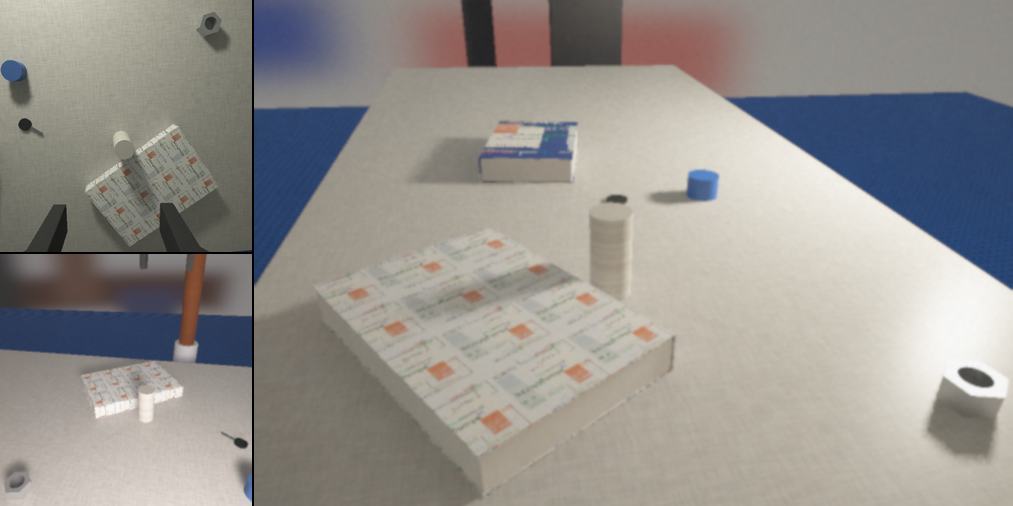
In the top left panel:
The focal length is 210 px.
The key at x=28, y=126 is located 0.364 meters from the end effector's fingertips.
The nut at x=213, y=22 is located 0.437 meters from the end effector's fingertips.
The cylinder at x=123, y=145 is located 0.248 meters from the end effector's fingertips.
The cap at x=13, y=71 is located 0.366 meters from the end effector's fingertips.
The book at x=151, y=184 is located 0.330 meters from the end effector's fingertips.
